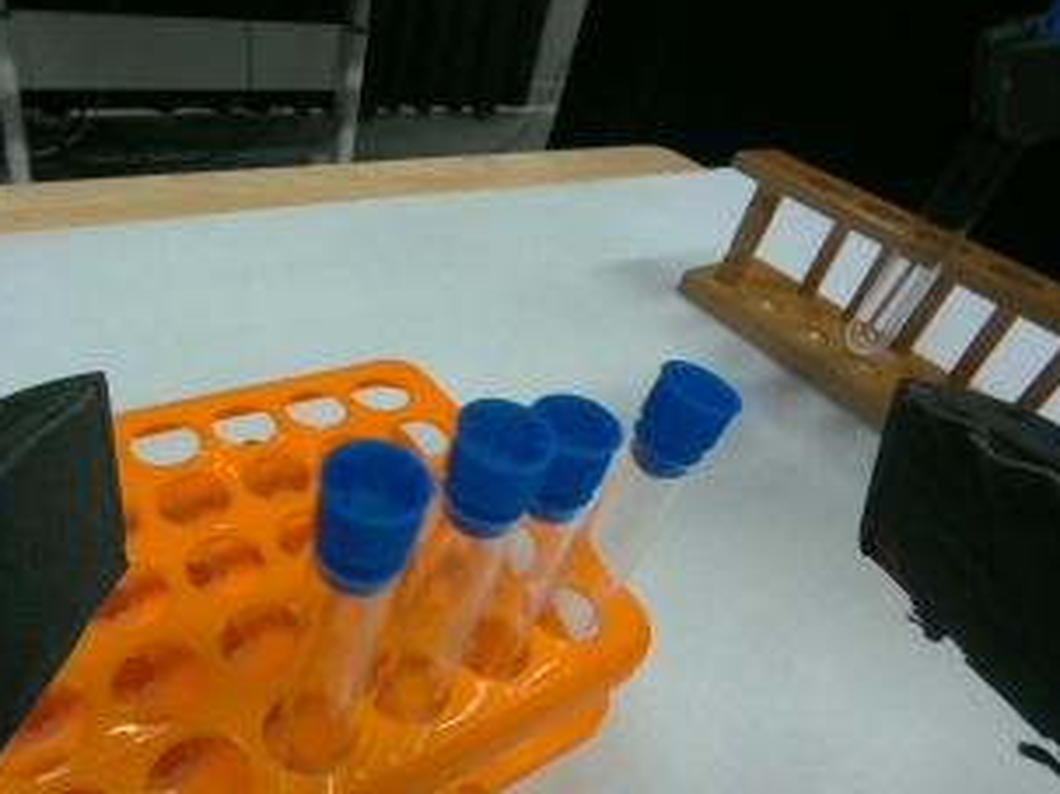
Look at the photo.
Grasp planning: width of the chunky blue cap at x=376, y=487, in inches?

roughly 0.5 inches

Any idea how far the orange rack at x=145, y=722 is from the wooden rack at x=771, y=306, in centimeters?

roughly 38.4 centimeters

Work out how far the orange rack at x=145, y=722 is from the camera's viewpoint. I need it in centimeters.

roughly 14.5 centimeters

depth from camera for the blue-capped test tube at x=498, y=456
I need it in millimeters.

roughly 122 millimeters

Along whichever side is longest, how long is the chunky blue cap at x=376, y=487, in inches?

roughly 0.9 inches

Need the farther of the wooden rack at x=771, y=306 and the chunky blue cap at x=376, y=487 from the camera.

the wooden rack

